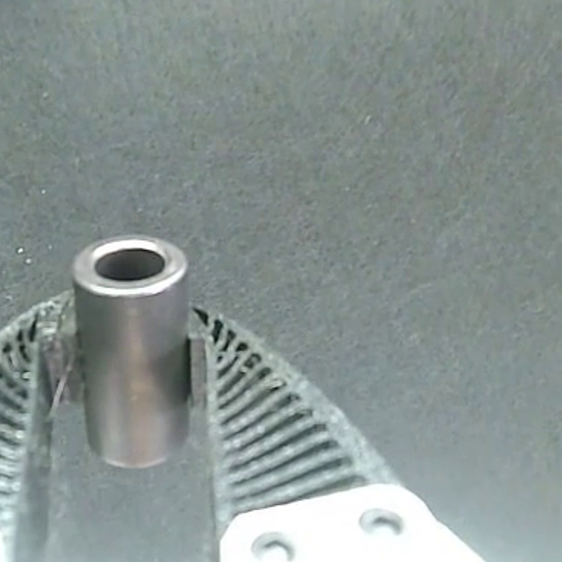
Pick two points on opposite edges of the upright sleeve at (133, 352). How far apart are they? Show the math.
Real size ≈ 2.0 cm
Edges: (74, 351), (190, 353)
Apparent size = √((190 − 74)² + (353 − 351)²) = 116 px
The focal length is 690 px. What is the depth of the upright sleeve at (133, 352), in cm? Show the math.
Distance from the camera = focal length × real size ÷ apparent size = 690 × 2.0 ÷ 116 = 11.9 cm
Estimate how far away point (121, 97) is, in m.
0.236
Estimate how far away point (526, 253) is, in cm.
29.1
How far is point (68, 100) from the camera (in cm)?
22.9
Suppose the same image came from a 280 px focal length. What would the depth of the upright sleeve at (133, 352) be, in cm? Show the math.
Distance from the camera = focal length × real size ÷ apparent size = 280 × 2.0 ÷ 116 = 4.8 cm
